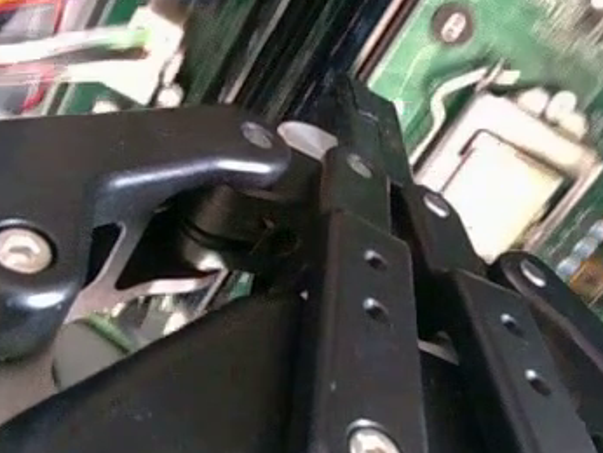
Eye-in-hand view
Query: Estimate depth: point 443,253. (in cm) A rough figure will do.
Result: 11 cm
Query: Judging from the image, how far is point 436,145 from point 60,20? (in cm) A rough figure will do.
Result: 11 cm
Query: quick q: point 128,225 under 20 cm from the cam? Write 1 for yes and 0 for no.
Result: 1
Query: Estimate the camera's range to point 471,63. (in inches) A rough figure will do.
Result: 7 in
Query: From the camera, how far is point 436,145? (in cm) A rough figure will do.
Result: 20 cm
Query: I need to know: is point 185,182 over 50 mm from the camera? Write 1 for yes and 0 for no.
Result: 1
